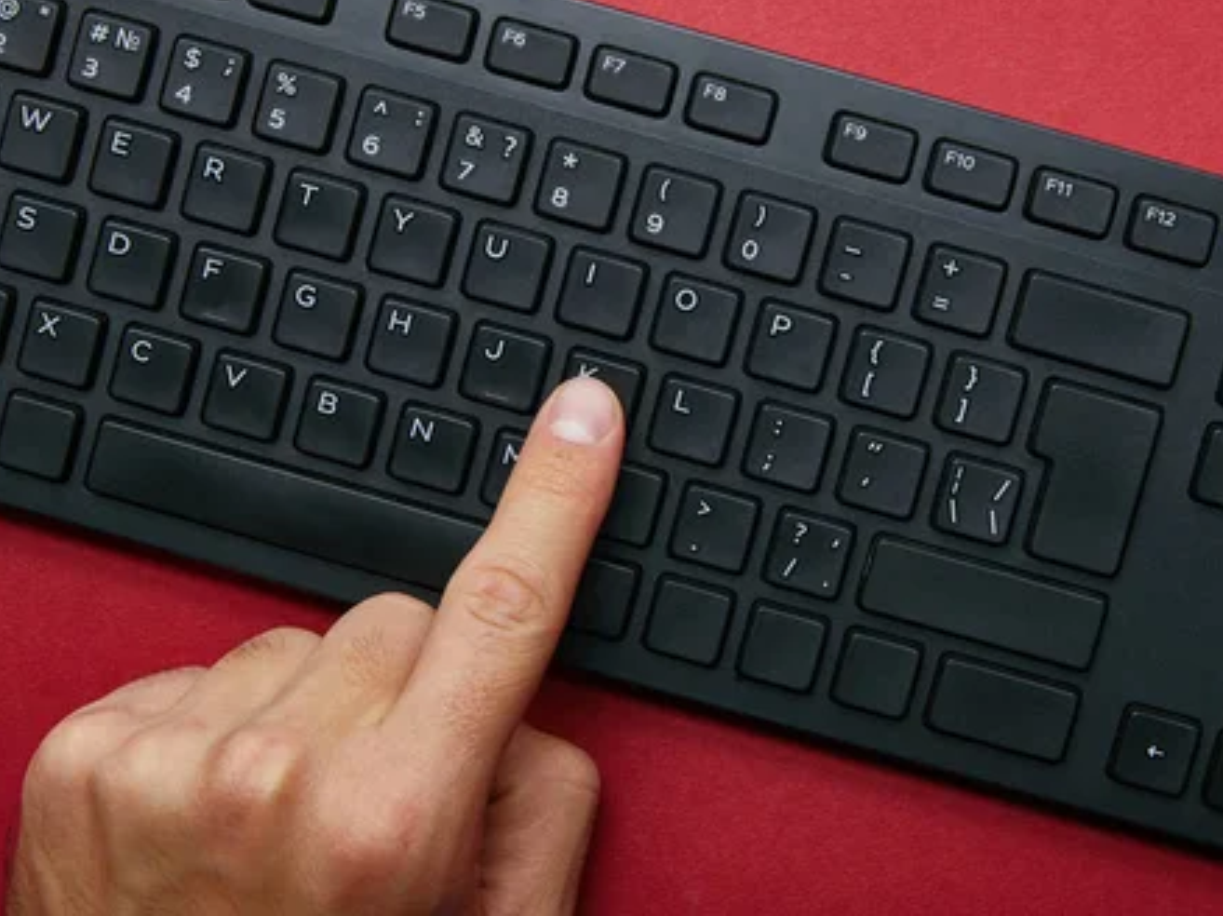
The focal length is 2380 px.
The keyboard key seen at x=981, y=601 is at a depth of forty-seven centimetres.
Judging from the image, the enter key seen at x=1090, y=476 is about three centimetres long.
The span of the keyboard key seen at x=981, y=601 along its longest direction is five centimetres.
